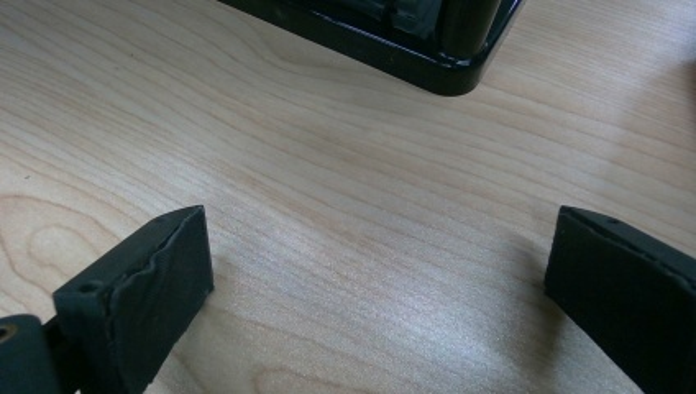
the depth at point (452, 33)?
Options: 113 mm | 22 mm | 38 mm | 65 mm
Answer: 113 mm
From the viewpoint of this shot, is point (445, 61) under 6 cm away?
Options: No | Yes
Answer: No
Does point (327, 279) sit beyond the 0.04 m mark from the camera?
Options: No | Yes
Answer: Yes
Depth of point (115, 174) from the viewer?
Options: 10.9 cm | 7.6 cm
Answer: 10.9 cm
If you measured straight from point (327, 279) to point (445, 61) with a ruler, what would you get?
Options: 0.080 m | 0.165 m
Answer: 0.080 m
